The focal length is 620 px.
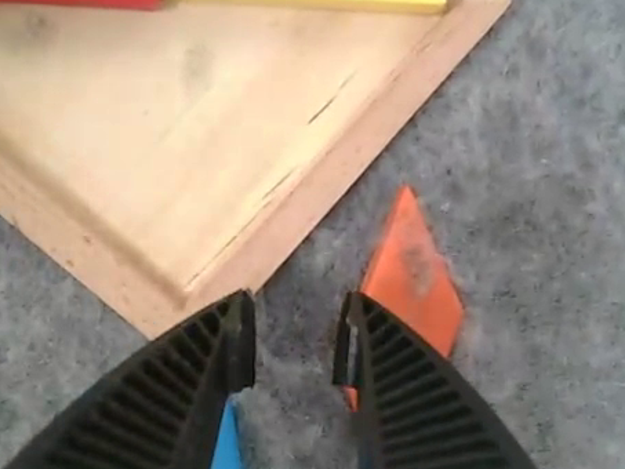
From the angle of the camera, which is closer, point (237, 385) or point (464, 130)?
point (237, 385)

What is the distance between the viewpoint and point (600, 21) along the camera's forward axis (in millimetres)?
173

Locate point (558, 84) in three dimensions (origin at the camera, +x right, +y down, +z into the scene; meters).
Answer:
(0.067, -0.041, 0.171)

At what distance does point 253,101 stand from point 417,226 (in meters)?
0.050

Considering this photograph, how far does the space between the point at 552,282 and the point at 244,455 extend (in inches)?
3.72

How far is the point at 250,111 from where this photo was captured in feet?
0.490

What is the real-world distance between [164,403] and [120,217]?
0.058 meters

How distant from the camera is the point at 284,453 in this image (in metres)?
0.158

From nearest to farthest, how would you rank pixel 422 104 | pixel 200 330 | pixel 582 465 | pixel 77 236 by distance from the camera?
1. pixel 200 330
2. pixel 77 236
3. pixel 422 104
4. pixel 582 465

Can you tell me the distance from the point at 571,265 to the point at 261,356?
0.295 ft

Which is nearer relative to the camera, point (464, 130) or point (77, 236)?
point (77, 236)

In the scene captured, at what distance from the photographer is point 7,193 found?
5.25 inches

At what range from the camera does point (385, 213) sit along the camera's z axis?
6.31 inches

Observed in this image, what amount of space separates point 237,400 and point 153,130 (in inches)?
2.69

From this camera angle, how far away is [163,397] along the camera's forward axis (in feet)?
0.320

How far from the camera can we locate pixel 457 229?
16.5 centimetres

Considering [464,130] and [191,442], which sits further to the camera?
[464,130]

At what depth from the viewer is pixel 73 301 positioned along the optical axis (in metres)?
0.144

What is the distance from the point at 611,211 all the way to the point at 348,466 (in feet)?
0.332

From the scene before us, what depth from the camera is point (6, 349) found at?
0.464 ft

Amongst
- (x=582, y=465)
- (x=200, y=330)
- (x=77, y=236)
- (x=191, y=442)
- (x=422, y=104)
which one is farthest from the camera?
(x=582, y=465)

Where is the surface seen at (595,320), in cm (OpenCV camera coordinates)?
(8.0, 2.4, 17.8)

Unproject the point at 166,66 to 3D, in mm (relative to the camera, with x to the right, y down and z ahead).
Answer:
(-34, -39, 144)
